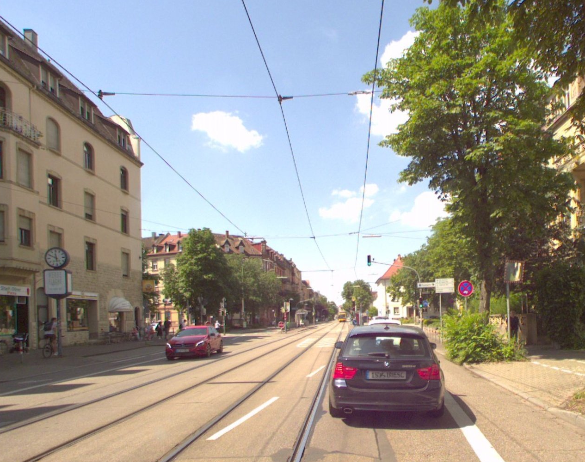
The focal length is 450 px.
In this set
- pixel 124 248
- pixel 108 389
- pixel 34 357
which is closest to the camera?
pixel 108 389

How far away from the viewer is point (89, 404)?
29.9 feet

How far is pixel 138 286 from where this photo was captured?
134 feet

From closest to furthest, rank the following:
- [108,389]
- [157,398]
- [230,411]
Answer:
[230,411] → [157,398] → [108,389]

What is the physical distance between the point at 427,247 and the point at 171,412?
158ft

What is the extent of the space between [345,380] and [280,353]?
14.8 m

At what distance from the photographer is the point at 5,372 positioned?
17.4m

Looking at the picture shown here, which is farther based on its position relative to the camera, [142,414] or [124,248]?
[124,248]

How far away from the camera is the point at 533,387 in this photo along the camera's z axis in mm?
8411

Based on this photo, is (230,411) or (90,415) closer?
(230,411)

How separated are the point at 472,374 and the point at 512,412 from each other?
529 cm

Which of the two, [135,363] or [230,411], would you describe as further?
[135,363]

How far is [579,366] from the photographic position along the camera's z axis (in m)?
10.8

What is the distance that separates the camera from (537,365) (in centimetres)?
1172

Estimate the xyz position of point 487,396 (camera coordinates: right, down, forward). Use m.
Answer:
(3.86, 3.17, 7.97)

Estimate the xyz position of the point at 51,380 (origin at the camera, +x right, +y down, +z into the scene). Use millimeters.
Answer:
(-7147, 4555, 14314)

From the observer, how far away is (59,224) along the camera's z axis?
31.3m

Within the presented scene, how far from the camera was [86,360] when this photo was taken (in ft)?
73.8

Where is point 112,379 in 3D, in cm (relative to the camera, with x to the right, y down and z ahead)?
(-503, 425, 1322)

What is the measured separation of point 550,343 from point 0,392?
19552 mm

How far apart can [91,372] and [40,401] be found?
7.16 m

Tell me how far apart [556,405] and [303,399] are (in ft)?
14.7

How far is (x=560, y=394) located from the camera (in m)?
7.48
